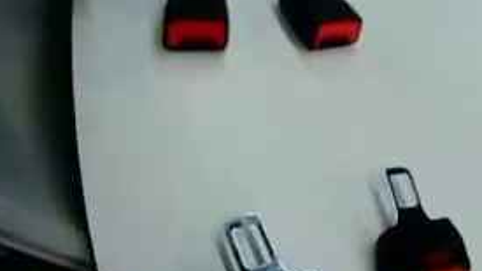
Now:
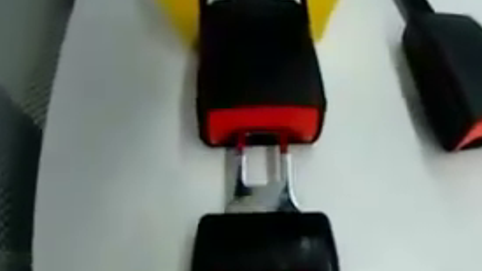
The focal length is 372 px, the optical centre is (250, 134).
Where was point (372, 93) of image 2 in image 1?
[263, 28]
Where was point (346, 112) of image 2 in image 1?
[249, 37]
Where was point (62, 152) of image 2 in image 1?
[86, 69]
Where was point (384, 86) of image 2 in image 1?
[270, 25]
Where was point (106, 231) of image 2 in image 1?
[123, 100]
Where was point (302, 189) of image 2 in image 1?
[230, 70]
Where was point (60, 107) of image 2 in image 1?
[80, 48]
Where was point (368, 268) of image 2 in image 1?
[274, 102]
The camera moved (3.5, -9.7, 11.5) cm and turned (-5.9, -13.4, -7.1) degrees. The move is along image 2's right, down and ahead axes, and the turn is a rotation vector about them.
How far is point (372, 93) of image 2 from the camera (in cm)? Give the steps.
Match in image 1: (263, 28)
Lens distortion: too large to triangulate
Depth: about 17.4 cm
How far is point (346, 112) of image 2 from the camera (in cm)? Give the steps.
Match in image 1: (249, 37)
Lens distortion: small
With the camera's turn undone = (249, 37) rotated by (5.9, 13.4, 7.1) degrees = (354, -3)
Parallax in y = -3 - 112 = -115 px
Pixels from centre = -3 - 134 = -137 px
Depth = (focal length * move down - pixels from centre * move ahead) / parallax = (372 * (-9.7) - (-137) * 11.5) / (-115) = (-3608.4 - (-1575.5)) / (-115) = -2032.9 / (-115) = 17.7 cm
